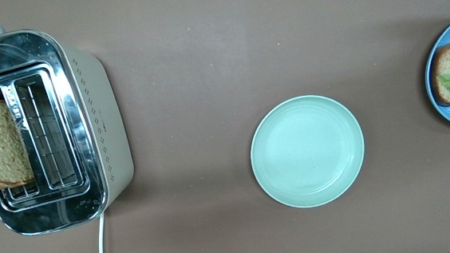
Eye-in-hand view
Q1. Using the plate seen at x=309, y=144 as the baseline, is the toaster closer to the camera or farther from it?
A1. closer

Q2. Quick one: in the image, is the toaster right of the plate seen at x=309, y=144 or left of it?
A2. left

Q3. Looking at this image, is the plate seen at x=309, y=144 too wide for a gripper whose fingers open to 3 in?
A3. yes

